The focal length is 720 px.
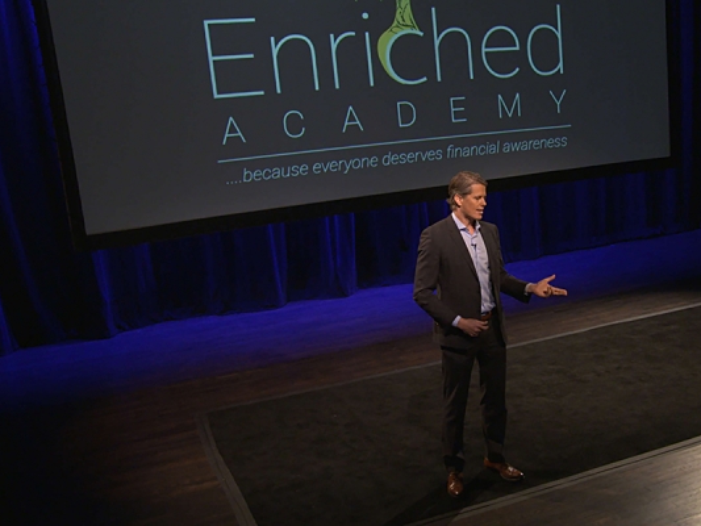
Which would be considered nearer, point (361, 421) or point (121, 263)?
point (361, 421)

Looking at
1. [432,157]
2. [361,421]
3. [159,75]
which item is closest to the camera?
[361,421]

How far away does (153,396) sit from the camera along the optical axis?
432 cm

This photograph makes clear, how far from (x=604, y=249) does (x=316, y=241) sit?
310 cm

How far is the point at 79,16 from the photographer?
4.17 m

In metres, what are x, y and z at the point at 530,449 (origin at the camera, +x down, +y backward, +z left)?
(0.84, -3.28, -0.81)

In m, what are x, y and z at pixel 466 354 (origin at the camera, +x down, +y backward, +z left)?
(0.36, -2.81, -0.45)

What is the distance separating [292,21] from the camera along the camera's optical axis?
4.64 metres

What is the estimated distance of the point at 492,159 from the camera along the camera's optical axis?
5.34 meters

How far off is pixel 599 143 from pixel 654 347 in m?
1.97

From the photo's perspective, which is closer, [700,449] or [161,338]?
[700,449]

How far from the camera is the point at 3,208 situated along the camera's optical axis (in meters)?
5.35

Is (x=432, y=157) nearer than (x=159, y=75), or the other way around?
(x=159, y=75)

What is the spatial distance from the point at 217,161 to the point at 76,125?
86 centimetres

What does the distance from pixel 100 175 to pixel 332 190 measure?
1506 mm

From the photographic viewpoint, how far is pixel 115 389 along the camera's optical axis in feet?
14.8

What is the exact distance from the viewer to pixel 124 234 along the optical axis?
174 inches

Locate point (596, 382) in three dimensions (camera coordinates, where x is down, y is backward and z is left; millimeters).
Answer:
(652, -3975, -1346)

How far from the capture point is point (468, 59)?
518 centimetres

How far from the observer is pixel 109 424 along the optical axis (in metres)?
3.99

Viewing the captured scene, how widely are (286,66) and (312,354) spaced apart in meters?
1.91

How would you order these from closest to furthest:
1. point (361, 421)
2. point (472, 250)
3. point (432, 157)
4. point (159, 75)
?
point (472, 250) → point (361, 421) → point (159, 75) → point (432, 157)

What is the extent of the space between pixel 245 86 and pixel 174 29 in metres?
0.54
